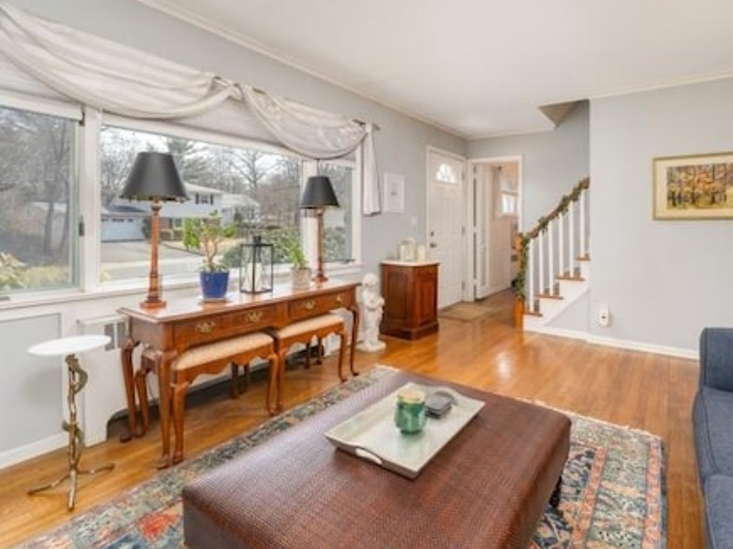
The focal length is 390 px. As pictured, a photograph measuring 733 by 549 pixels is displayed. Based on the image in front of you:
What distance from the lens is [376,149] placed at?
4.15 metres

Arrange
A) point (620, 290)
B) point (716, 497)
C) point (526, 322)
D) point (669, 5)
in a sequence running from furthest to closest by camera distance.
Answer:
1. point (526, 322)
2. point (620, 290)
3. point (669, 5)
4. point (716, 497)

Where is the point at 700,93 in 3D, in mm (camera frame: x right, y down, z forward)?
(3017, -1636, 2959)

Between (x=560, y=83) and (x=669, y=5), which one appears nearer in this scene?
(x=669, y=5)

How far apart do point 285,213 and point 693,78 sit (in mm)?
3822

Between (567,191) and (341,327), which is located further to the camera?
(567,191)

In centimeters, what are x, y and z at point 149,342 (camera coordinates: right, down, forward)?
(-109, 34, 230)

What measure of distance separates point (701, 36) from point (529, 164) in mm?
2777

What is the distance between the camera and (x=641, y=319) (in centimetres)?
343

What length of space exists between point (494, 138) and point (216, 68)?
3.94 meters

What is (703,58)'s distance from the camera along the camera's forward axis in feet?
8.56

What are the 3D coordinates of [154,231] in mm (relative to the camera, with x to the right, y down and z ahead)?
(-1129, -252, 2395)

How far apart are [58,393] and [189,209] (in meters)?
1.27

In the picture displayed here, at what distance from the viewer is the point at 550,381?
2.87 m

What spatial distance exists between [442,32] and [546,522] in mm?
2926

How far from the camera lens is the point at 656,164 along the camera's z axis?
3217 millimetres

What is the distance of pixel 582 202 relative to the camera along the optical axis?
153 inches

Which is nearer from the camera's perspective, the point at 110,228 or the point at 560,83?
the point at 110,228

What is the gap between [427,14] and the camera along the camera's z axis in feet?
7.85

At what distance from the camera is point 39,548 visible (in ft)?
5.62

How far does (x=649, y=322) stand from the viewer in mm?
3389

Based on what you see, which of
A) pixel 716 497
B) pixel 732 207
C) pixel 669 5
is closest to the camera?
pixel 716 497

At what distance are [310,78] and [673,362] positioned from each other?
4.07 metres
